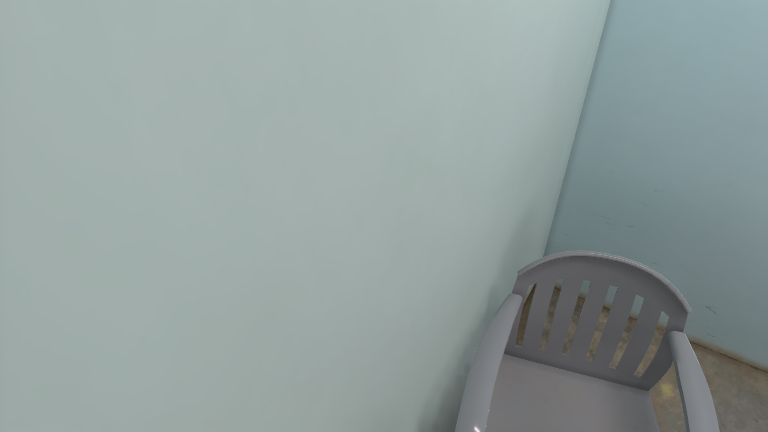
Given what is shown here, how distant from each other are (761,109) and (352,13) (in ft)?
4.891

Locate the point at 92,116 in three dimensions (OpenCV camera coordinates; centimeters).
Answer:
(-15.6, -5.3, 28.2)

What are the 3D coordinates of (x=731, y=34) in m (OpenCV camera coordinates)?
(0.929, -0.485, 1.407)

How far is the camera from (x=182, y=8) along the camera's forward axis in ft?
1.007

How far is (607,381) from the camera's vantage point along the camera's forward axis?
146.9 cm

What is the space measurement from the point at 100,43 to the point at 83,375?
20.7cm

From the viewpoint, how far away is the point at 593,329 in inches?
55.51

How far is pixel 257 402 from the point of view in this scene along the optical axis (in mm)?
542

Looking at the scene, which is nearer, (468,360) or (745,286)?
(468,360)

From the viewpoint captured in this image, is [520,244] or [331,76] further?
[520,244]

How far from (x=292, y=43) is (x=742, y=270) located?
1906mm

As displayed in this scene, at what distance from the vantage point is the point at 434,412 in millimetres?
1357

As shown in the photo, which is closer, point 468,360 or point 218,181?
point 218,181

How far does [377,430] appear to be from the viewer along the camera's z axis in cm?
96.0

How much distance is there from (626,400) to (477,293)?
53.9 centimetres

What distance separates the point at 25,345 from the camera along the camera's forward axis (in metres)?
0.294

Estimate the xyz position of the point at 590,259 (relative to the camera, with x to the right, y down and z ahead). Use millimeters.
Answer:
(517, 109, 1318)

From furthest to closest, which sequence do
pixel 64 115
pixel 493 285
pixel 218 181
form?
pixel 493 285
pixel 218 181
pixel 64 115

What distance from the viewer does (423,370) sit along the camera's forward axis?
1103mm

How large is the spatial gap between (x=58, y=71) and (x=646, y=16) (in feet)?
5.263

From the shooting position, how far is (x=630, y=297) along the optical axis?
132.7 centimetres

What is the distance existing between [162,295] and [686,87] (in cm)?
162.4

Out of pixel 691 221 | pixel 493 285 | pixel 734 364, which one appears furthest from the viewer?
pixel 734 364
